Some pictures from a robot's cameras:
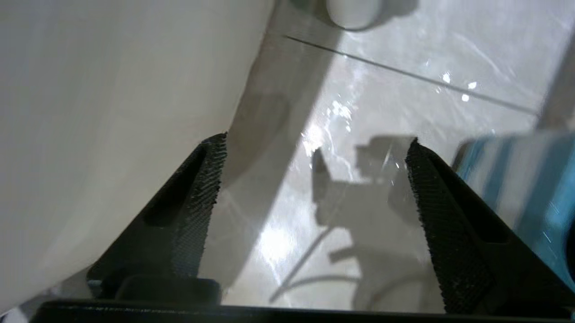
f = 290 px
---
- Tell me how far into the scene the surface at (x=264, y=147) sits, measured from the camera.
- 0.332 m
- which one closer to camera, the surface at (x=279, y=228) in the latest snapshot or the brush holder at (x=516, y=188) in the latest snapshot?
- the brush holder at (x=516, y=188) in the latest snapshot
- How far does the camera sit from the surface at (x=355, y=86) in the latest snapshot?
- 0.302 m
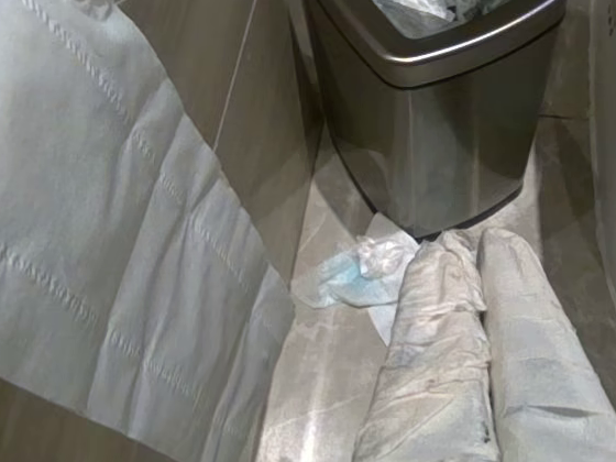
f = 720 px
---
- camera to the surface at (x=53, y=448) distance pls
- 0.367 m
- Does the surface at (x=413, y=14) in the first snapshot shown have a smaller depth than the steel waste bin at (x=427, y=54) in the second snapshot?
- yes
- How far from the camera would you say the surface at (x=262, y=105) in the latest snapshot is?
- 0.646 m
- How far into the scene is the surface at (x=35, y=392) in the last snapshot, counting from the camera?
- 0.182 m
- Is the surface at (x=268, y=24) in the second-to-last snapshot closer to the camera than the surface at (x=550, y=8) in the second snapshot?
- yes
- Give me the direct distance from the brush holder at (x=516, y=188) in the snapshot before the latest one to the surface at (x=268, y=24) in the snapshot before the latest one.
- 0.273 m
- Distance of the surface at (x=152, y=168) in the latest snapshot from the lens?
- 0.228 m
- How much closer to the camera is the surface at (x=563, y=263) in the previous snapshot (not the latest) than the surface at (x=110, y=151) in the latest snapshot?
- 0.083 m
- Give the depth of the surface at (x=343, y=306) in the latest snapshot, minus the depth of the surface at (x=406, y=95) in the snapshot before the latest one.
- 0.479 m
